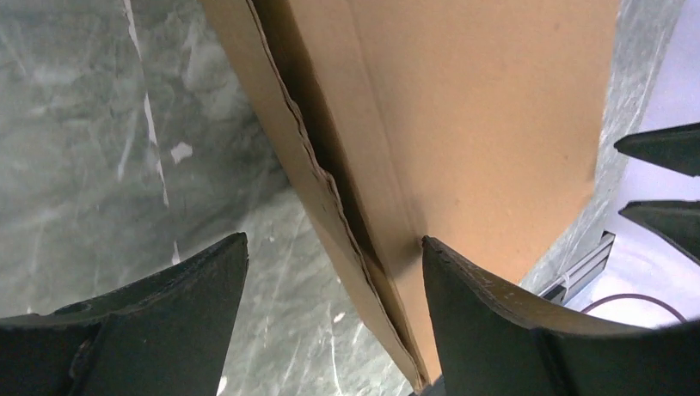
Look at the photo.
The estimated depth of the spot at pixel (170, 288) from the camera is 8.9 cm.
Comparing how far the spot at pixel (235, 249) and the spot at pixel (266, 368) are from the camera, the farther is the spot at pixel (266, 368).
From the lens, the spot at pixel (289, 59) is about 10.3 cm away.
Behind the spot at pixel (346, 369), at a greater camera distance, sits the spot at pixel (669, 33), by 19.2 cm.
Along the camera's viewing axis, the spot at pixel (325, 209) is 14.4 cm out.
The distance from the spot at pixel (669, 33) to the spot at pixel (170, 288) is 60.6 cm.
